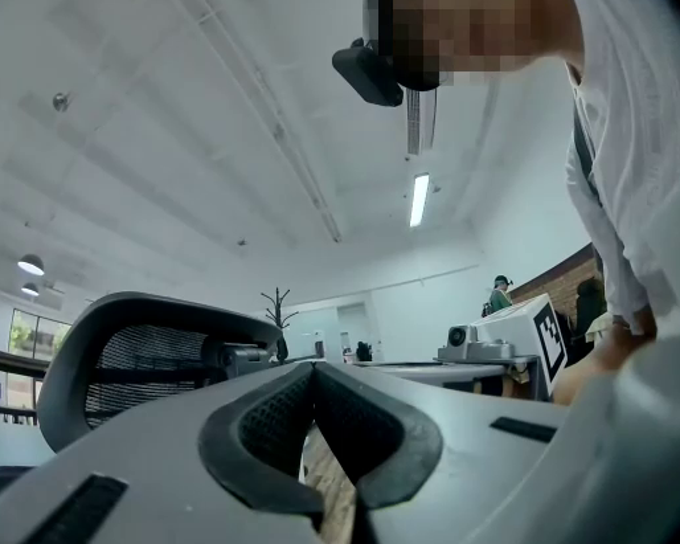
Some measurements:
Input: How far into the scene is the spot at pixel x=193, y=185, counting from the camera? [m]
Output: 2.90m
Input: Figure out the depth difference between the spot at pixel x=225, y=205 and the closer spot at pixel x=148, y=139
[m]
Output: 1.73m
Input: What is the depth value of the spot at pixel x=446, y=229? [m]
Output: 4.82m
